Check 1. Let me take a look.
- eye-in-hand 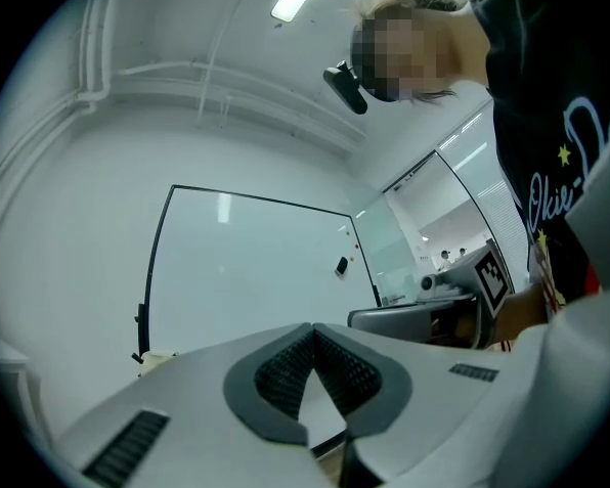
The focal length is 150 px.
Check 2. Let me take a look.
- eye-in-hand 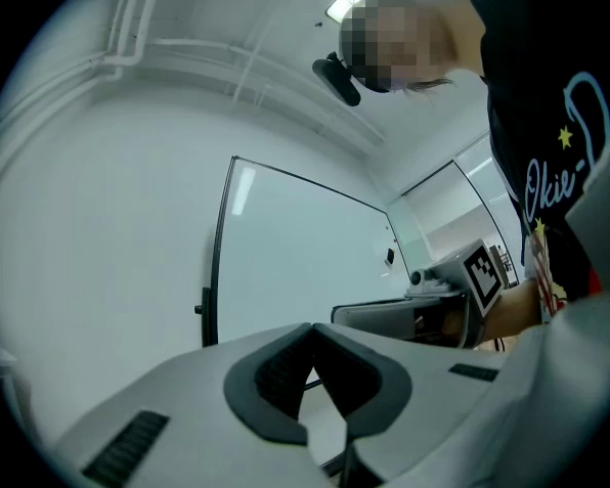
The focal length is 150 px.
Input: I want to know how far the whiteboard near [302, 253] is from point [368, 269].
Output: About 0.35 m.
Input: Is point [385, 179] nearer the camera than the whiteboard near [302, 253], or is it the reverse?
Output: The whiteboard near [302, 253].
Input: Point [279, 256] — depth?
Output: About 0.48 m.
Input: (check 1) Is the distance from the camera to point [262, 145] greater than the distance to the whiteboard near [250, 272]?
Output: Yep.
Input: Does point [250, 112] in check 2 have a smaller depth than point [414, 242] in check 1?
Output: Yep.
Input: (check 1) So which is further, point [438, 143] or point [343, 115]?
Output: Point [343, 115].
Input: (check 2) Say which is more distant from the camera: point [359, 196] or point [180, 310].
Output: Point [359, 196].
